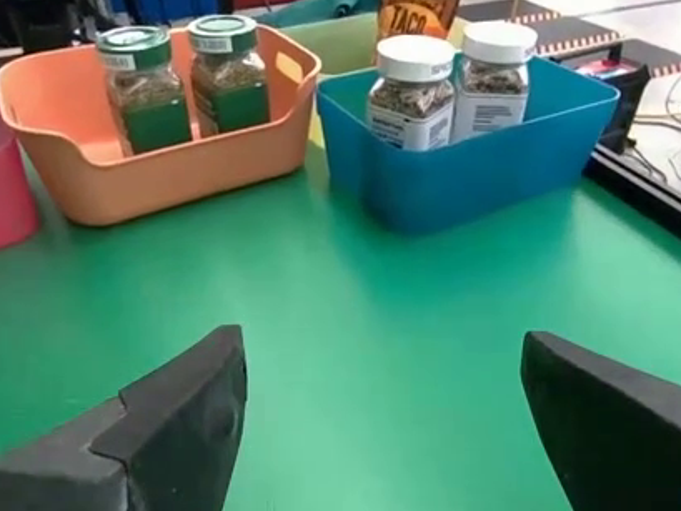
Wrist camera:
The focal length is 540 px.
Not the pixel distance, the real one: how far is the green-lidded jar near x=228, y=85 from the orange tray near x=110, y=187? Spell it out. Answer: Ten centimetres
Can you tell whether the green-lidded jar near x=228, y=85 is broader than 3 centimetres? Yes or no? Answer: Yes
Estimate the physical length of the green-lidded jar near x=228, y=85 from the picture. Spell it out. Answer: Seven centimetres
